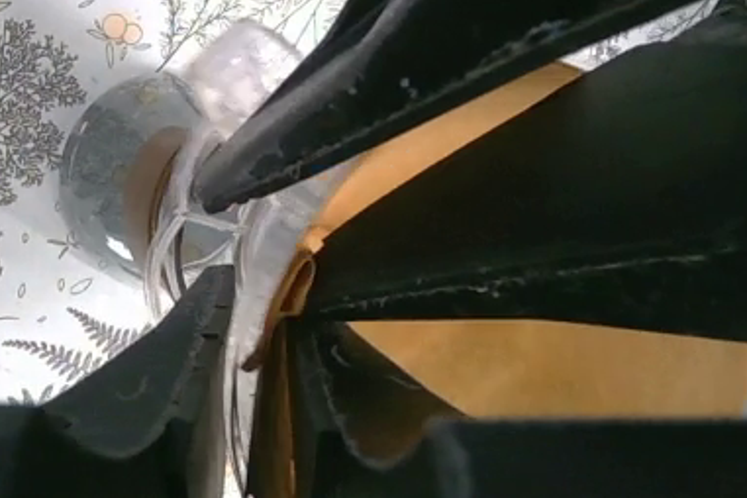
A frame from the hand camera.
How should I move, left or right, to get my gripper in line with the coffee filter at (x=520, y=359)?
right
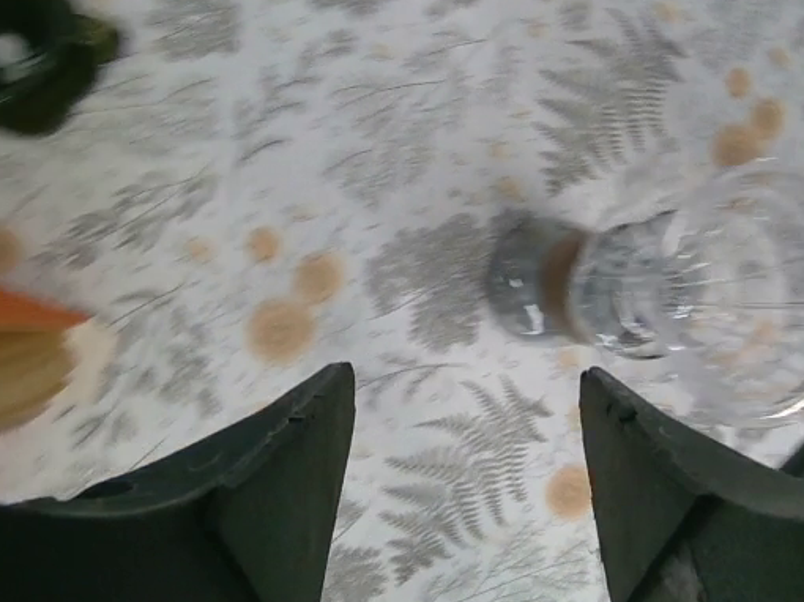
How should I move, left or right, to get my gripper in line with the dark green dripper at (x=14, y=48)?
left
